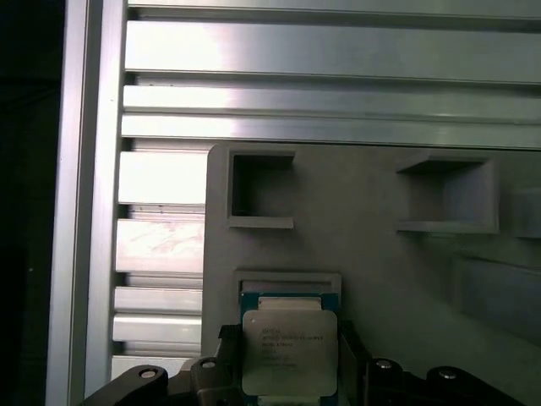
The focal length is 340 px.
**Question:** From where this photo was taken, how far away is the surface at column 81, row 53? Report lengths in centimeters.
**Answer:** Estimated at 19.9 cm.

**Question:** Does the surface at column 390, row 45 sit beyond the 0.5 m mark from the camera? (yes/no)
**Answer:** No

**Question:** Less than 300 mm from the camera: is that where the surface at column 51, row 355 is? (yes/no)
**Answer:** Yes

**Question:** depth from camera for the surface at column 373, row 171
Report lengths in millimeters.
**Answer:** It's 192 mm away.

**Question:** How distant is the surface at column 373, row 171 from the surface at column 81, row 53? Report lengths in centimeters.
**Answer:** My estimate is 18.7 cm.

